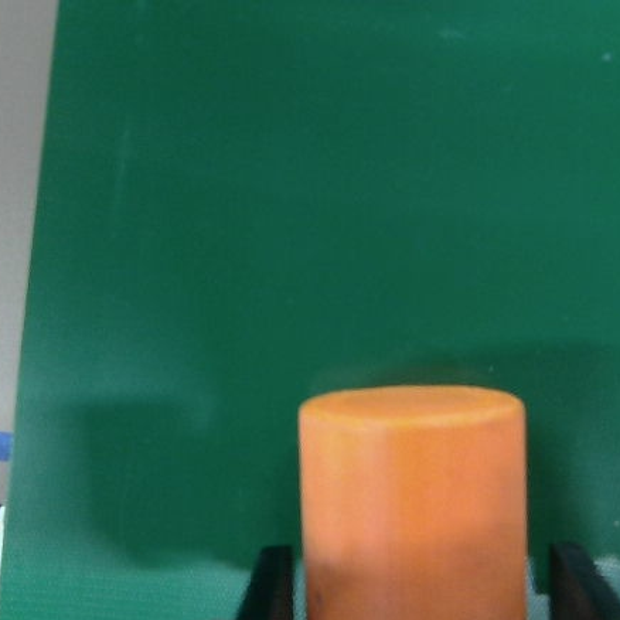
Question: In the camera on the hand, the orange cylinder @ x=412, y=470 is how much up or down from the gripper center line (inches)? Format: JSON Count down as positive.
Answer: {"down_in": -1.5}

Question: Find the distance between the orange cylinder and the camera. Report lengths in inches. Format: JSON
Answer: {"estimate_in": 4.7}

